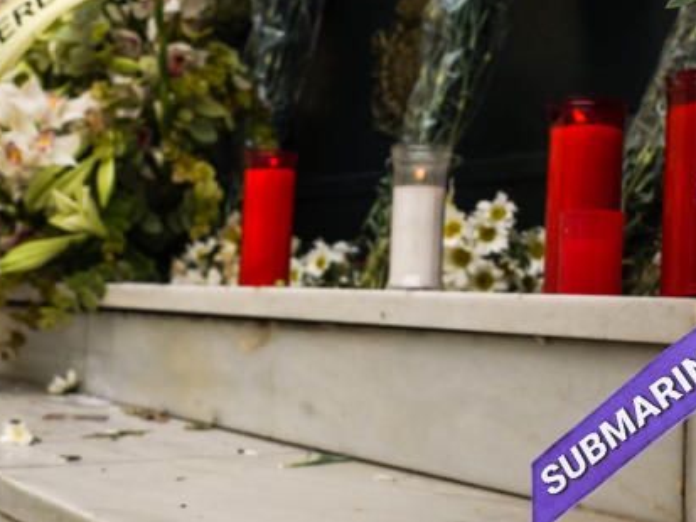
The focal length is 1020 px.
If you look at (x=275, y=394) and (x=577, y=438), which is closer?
(x=577, y=438)

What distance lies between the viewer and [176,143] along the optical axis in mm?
2434

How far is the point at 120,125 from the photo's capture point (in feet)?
7.89

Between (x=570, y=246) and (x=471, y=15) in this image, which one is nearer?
(x=570, y=246)

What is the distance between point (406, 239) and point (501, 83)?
664 mm

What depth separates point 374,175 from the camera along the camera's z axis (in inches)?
97.7

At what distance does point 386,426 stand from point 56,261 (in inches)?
42.1

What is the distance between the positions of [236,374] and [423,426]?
19.3 inches

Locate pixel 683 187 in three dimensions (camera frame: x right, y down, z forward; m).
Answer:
(0.40, -0.09, 1.22)

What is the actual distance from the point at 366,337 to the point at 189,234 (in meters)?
0.97

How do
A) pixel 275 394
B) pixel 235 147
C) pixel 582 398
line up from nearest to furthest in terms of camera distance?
1. pixel 582 398
2. pixel 275 394
3. pixel 235 147

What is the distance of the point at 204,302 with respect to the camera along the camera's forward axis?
6.27 ft

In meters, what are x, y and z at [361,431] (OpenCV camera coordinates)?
(0.02, 0.27, 1.61)

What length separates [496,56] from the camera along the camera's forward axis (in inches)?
81.7

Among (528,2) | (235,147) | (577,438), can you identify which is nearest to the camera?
(577,438)

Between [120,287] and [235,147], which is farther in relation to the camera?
[235,147]

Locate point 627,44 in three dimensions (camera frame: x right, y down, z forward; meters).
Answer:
(0.52, -0.40, 1.89)

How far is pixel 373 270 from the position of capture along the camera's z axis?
1.97 m

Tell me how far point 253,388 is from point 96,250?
681 millimetres

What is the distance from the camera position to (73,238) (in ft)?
7.41

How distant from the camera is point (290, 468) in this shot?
60.1 inches

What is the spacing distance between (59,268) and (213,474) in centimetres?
101

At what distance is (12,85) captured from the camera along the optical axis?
7.78ft
